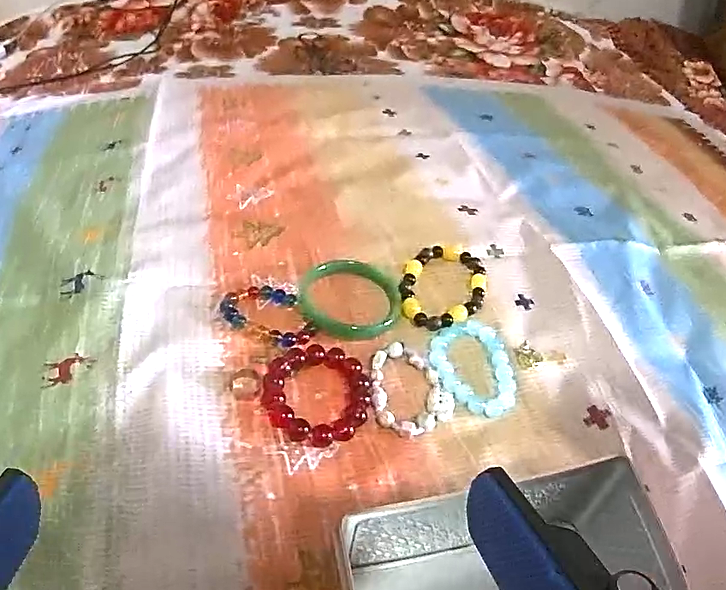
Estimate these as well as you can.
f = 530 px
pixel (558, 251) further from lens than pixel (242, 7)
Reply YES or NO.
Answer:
NO.
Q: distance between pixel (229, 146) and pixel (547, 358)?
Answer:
15.0 inches.
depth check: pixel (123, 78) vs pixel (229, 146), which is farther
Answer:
Pixel (123, 78).
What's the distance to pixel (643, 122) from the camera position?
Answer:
31.8 inches.
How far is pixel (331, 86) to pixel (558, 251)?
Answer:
16.3 inches.
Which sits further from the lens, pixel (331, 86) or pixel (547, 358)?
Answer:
Pixel (331, 86).
